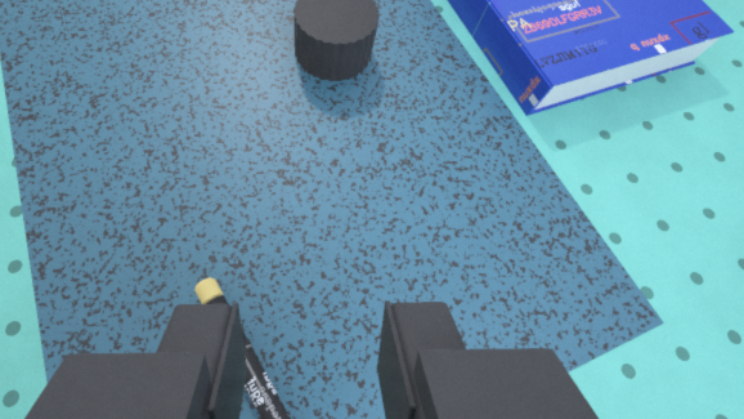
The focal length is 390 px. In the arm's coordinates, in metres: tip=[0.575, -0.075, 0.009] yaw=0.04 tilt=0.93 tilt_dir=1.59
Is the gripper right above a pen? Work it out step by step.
Pen: pixel (267, 400)
Where the gripper would land if lowered vertically: (306, 357)
Error right in the picture ≈ -0.016 m
Error up in the picture ≈ -0.015 m
Picture right, in the arm's axes = (cos(yaw), sin(yaw)) = (cos(0.04), sin(0.04)) = (0.999, 0.040)
Picture up, in the arm's axes = (-sin(yaw), cos(yaw)) = (-0.040, 0.999)
Move = error right × picture right + error up × picture up = -0.016 × (0.999, 0.040) + (-0.015) × (-0.040, 0.999) = (-0.015, -0.016) m
New position = tip + move = (0.575, -0.075) + (-0.015, -0.016) = (0.560, -0.091) m
Distance to move = √((-0.015)² + (-0.016)²) = 0.022 m
Lined up (within 0.02 m)? 0.022 ≥ 0.02, so no
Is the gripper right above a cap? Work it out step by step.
Cap: pixel (335, 31)
Where the gripper would land if lowered vertically: (306, 357)
Error right in the picture ≈ 0.015 m
Error up in the picture ≈ 0.161 m
Picture right, in the arm's axes = (cos(yaw), sin(yaw)) = (cos(0.04), sin(0.04)) = (0.999, 0.040)
Picture up, in the arm's axes = (-sin(yaw), cos(yaw)) = (-0.040, 0.999)
Move = error right × picture right + error up × picture up = 0.015 × (0.999, 0.040) + 0.161 × (-0.040, 0.999) = (0.009, 0.161) m
New position = tip + move = (0.575, -0.075) + (0.009, 0.161) = (0.584, 0.086) m
Distance to move = √(0.009² + 0.161²) = 0.161 m
Lined up (within 0.02 m)? 0.161 ≥ 0.02, so no
